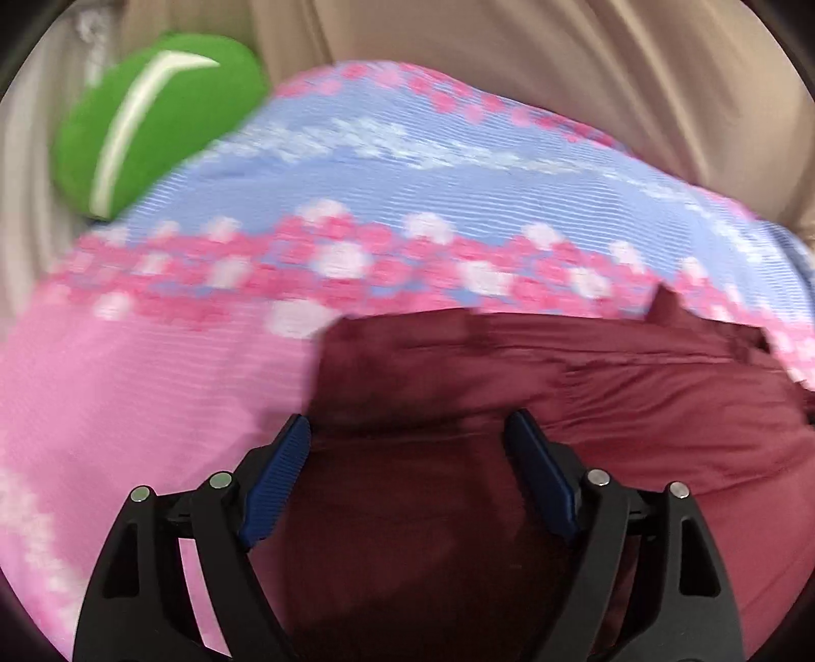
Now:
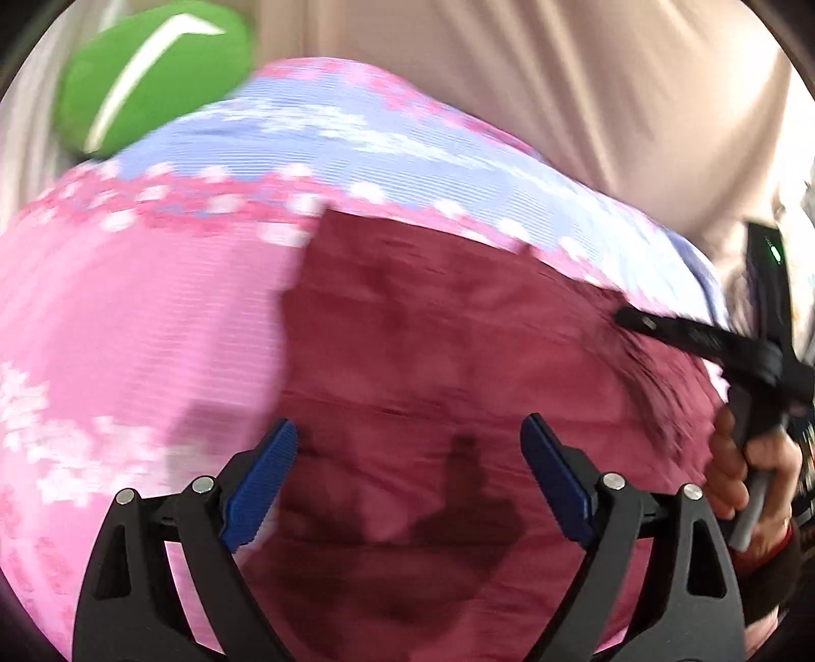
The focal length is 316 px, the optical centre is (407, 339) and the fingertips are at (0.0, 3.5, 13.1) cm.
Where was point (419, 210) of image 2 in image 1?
[503, 244]
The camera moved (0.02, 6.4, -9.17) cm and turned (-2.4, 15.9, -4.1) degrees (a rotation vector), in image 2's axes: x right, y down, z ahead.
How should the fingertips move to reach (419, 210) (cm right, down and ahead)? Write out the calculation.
Same point in image 1: (503, 244)
Lens distortion: too large to triangulate
Estimated depth ≈ 33.2 cm
Right of the camera ≈ 1.4 cm
Down from the camera ≈ -14.4 cm
From the fingertips = (right, down, depth) - fingertips = (1.4, -14.4, 33.2) - (0.0, 3.5, 13.1) = (1.4, -17.9, 20.1) cm
Between the fingers? no
